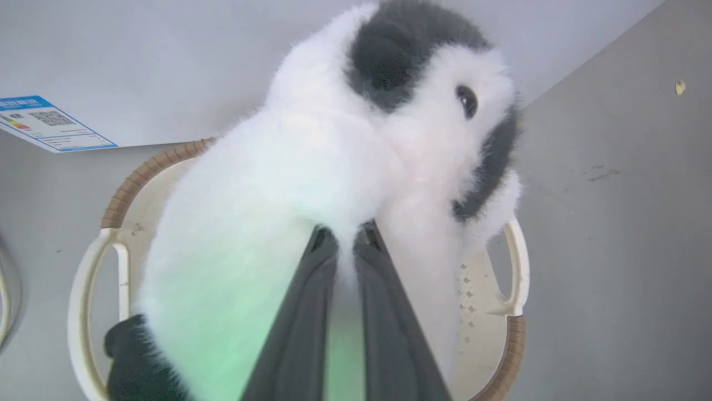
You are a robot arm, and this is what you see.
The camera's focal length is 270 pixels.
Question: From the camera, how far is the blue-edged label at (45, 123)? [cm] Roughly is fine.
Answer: 26 centimeters.

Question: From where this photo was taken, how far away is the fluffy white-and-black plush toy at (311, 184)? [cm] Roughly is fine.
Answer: 10 centimeters.

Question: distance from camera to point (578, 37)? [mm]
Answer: 241 millimeters.

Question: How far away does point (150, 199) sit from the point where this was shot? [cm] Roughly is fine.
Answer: 22 centimeters.

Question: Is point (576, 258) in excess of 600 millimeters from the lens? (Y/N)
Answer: N.

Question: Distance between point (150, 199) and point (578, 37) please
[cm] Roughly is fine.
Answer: 40 centimeters.

